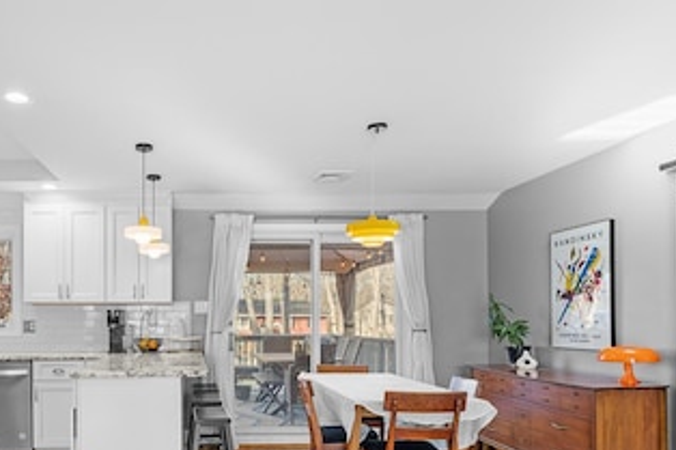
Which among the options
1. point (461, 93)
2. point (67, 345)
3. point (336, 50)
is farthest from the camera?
point (67, 345)

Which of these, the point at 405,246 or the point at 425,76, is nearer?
the point at 425,76

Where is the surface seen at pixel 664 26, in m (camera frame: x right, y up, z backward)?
(1.30, 0.79, -3.17)

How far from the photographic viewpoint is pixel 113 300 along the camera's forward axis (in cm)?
560

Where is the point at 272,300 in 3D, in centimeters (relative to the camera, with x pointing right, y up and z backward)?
(-67, -75, -646)

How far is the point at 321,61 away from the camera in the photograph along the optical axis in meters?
3.27

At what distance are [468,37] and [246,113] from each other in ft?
4.44

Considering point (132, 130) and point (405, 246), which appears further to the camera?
point (405, 246)

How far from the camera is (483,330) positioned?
6762 mm

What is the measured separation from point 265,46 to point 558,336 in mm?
3550

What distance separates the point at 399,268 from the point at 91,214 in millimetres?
2955

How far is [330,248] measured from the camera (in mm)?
6629

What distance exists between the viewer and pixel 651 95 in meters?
4.04

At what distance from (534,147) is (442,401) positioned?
2150 mm

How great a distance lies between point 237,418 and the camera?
609 cm

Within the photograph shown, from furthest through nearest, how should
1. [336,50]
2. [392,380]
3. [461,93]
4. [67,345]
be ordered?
1. [67,345]
2. [392,380]
3. [461,93]
4. [336,50]

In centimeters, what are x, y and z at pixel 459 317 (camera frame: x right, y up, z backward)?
(114, -93, -671)

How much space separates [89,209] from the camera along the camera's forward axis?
5.68 m

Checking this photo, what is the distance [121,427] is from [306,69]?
223 cm

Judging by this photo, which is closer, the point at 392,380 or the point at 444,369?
the point at 392,380

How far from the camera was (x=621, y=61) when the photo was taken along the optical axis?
3.52 metres

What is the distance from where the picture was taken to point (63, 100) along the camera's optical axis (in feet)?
11.6

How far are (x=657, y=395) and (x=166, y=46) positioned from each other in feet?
11.4
